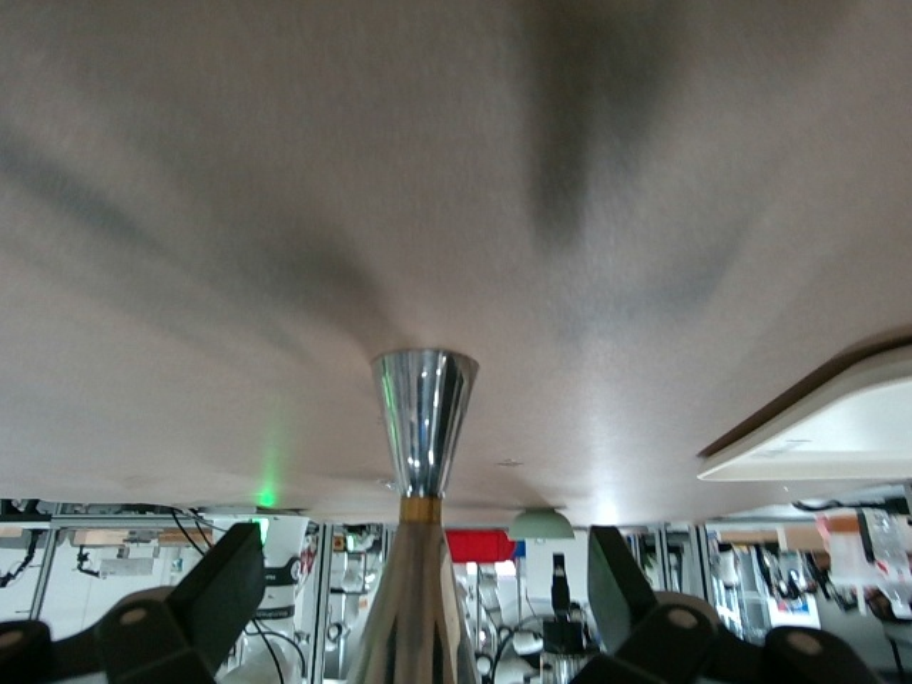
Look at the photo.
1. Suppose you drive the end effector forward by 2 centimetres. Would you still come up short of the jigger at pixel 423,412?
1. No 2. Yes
2
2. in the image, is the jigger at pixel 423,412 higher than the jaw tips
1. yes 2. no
1
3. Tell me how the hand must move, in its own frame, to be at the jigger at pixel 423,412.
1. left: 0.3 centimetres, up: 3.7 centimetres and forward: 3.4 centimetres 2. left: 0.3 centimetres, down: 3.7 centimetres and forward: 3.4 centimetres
1
